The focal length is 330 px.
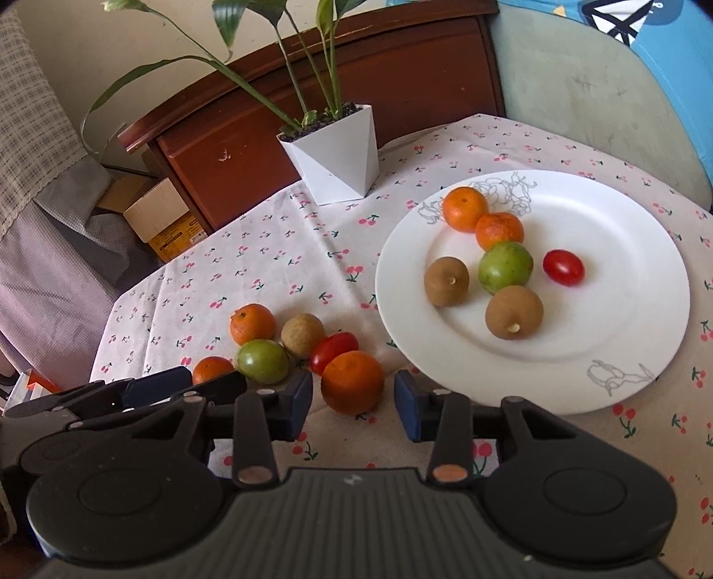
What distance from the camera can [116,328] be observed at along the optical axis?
0.322 metres

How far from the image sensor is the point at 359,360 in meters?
0.160

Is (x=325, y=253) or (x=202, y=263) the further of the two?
(x=202, y=263)

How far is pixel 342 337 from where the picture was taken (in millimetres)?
188

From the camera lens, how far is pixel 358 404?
0.154 m

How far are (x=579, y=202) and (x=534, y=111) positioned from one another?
0.250 m

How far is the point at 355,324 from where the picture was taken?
0.209m

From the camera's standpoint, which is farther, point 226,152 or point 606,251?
point 226,152

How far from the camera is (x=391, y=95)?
35.2 cm

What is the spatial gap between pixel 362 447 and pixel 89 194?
23.27 inches

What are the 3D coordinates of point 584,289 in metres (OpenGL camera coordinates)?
(0.135, 0.006, -0.158)

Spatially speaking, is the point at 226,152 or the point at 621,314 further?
the point at 226,152

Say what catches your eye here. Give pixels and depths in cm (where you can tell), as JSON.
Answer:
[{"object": "cherry tomato", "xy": [334, 350]}, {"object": "brown fruit", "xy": [303, 335], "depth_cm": 19.1}, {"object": "green fruit", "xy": [263, 361], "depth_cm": 18.5}, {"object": "white plate", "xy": [623, 339], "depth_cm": 12.5}]

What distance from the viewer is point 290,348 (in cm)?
19.4

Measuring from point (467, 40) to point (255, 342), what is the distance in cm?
43.6

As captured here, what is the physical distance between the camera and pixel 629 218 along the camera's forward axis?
0.541 ft

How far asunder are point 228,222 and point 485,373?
0.361 m

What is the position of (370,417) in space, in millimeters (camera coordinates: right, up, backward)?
(10, -60, -162)
